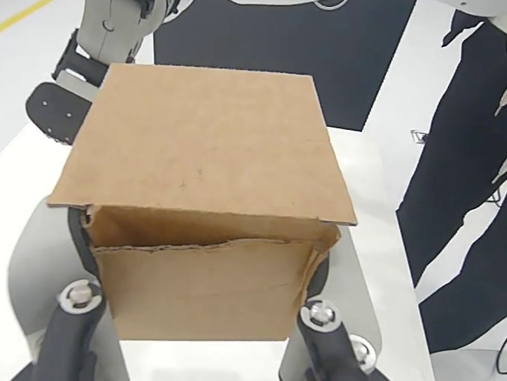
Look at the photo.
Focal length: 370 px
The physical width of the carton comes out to 0.082 m.
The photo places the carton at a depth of 0.113 m.
